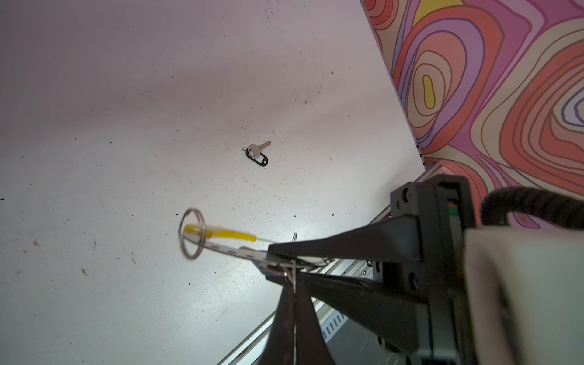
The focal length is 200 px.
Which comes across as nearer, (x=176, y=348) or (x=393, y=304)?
(x=393, y=304)

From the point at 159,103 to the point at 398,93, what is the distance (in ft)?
2.27

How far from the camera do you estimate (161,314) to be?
1.055 ft

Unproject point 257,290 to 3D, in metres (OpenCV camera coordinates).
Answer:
(-0.069, 0.198, 0.389)

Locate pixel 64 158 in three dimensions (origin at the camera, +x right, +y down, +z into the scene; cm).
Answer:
(-32.5, -2.8, 29.0)

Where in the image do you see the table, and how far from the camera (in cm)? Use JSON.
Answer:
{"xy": [126, 126], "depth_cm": 32.4}

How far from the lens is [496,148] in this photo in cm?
54.4

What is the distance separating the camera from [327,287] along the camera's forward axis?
103 mm

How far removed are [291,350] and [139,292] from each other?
1.193 ft

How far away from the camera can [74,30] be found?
30.7 cm

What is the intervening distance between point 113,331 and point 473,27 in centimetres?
89.4

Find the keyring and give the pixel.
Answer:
[233,251]

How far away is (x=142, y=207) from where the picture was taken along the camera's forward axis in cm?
32.3

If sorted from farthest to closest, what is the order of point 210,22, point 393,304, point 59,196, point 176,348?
1. point 210,22
2. point 176,348
3. point 59,196
4. point 393,304

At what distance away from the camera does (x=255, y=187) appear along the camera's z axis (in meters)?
0.41

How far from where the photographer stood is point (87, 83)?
0.31 m

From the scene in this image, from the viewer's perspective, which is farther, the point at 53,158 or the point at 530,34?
the point at 530,34

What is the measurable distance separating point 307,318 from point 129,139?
15.00 inches

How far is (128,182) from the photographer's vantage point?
1.046ft
